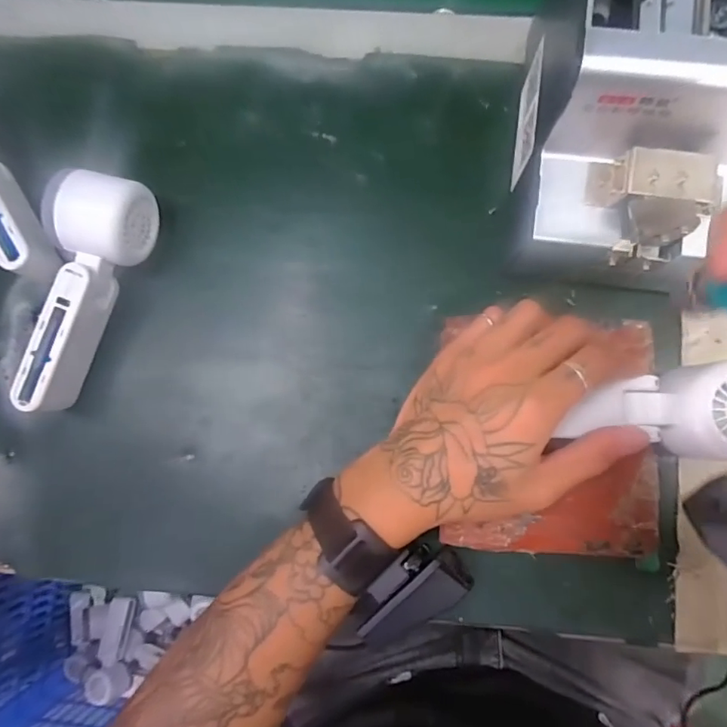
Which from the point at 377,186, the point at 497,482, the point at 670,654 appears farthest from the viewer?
the point at 670,654

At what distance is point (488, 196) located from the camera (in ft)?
1.24

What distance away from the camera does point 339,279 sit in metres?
0.38

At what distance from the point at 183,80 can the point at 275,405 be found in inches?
10.08

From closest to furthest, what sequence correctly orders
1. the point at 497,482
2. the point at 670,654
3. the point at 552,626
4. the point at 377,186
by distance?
the point at 497,482, the point at 552,626, the point at 377,186, the point at 670,654

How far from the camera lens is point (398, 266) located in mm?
380

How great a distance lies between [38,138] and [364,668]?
512 mm

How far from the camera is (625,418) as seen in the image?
11.93 inches

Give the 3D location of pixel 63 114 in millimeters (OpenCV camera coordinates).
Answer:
(-230, -191, 403)

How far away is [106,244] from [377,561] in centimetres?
26.5

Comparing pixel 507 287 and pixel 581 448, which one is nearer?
pixel 581 448

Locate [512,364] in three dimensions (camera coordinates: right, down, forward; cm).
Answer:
(8.0, 0.0, 27.7)

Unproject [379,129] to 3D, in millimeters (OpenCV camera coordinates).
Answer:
(12, -175, 387)

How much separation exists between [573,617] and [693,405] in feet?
0.53

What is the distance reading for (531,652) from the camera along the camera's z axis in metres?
0.47

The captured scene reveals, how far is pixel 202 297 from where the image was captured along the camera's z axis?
0.38 metres

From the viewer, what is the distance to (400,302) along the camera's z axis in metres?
0.38

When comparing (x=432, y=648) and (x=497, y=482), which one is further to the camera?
(x=432, y=648)

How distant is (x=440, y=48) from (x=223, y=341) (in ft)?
0.89

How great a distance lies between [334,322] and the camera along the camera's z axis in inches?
14.95

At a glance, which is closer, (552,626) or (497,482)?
(497,482)

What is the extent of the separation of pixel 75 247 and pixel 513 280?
0.30 meters

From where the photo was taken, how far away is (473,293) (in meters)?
0.37
